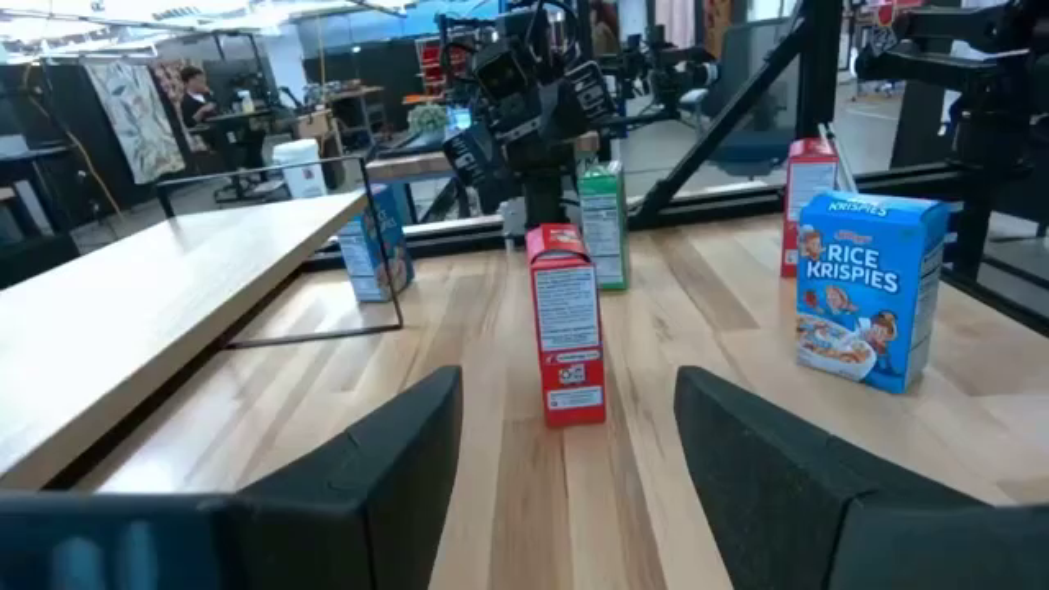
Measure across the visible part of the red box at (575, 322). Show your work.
True span ≈ 3.9 cm
Edge pixels: (536, 327), (598, 320)
Span in the image = √((598 - 536)² + (327 - 320)²) = 62 px
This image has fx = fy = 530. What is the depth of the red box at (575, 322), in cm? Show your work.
Depth = focal length · true span / span in the image = 530 · 3.9 / 62 = 33.3 cm
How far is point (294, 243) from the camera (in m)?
0.357
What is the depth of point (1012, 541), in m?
0.041
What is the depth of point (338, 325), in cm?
58.8
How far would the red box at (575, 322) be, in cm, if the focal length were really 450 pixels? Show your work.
Depth = focal length · true span / span in the image = 450 · 3.9 / 62 = 28.3 cm
